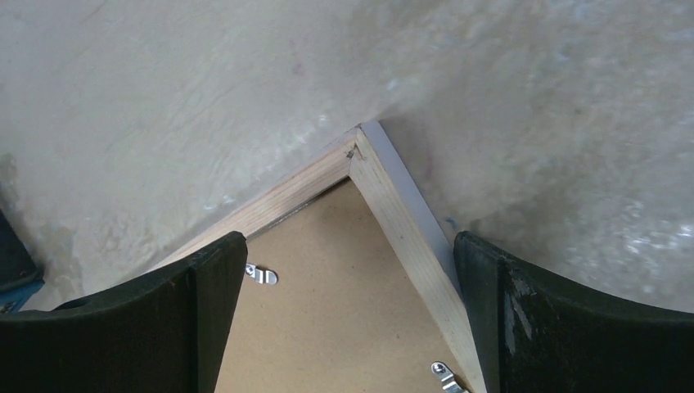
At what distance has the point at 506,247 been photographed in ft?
0.48

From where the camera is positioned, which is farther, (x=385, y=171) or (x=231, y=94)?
(x=231, y=94)

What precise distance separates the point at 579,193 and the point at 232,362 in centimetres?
21.8

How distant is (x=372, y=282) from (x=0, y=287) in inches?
13.23

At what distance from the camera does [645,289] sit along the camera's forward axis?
0.13m

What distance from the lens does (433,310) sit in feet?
0.52

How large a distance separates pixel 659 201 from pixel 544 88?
0.179 feet

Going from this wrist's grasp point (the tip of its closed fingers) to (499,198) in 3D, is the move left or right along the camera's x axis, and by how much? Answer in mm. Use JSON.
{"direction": "right", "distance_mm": 60}

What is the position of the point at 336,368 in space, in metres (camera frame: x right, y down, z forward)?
(-0.009, 0.090, 0.193)

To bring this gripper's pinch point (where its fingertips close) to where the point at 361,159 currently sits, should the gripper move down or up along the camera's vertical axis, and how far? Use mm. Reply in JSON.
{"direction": "up", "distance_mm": 33}

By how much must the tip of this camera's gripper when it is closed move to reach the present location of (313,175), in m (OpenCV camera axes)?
(-0.017, -0.027, 0.013)

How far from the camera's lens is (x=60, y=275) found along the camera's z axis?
0.31m

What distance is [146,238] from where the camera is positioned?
24.5cm

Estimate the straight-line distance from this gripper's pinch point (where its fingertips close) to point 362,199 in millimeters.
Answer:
21

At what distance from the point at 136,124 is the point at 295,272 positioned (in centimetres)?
14.0

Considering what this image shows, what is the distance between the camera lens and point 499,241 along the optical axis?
5.74 inches

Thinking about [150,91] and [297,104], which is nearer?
[297,104]

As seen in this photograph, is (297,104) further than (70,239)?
No

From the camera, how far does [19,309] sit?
359mm

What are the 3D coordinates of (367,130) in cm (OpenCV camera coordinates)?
(0.6, -3.0, 14.9)

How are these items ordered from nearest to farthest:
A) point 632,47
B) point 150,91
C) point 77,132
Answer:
point 632,47 → point 150,91 → point 77,132

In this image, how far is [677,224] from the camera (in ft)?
0.39

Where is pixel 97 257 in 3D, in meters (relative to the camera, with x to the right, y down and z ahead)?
(-0.202, 0.043, 0.277)

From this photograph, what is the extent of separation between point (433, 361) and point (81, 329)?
0.15 m

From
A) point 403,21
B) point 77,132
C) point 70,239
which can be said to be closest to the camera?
point 403,21

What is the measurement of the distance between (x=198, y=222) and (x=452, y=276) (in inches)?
6.13

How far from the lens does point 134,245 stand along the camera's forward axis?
25.2 centimetres
